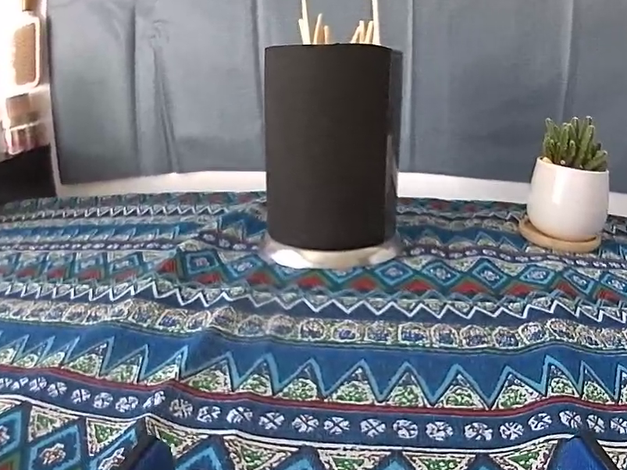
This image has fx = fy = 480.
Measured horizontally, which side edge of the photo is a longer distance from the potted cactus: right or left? left
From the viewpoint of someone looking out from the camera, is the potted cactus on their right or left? right
